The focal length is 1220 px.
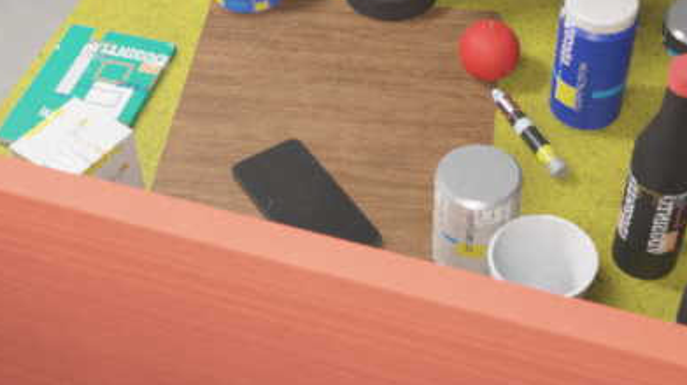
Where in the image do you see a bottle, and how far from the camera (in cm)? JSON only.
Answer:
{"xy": [663, 177], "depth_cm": 97.7}

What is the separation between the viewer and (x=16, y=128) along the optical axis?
1.210m

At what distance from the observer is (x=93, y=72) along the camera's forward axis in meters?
1.261

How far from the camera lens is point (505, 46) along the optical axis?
121.2 cm

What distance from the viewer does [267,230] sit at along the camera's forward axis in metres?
0.557

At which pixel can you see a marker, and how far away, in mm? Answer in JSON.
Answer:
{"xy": [530, 135], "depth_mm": 1176}

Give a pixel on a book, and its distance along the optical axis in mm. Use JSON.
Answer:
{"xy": [93, 77], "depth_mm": 1256}

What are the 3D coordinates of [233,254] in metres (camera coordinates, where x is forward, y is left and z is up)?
(0.552, 0.049, -0.028)

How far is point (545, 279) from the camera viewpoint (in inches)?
41.69

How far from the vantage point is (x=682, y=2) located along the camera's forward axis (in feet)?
4.187

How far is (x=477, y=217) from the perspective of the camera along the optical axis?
3.298ft

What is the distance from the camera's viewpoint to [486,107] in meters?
1.226

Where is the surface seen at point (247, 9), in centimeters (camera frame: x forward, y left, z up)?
(132.1, 10.3, 19.7)
